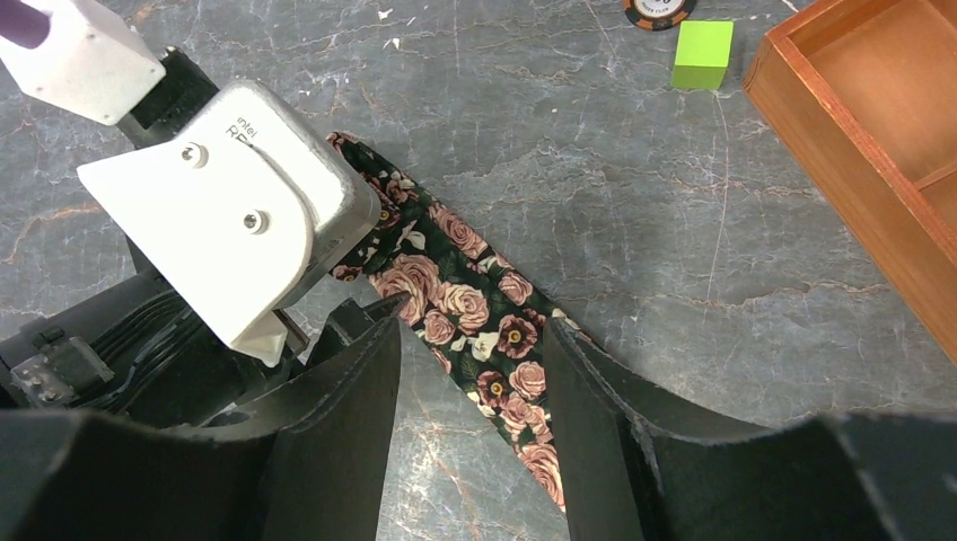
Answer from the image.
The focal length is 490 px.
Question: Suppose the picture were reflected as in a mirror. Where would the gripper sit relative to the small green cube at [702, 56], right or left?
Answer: Right

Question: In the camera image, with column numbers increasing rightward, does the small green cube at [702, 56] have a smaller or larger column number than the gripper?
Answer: Larger

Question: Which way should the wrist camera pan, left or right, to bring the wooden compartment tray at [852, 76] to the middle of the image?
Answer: Right

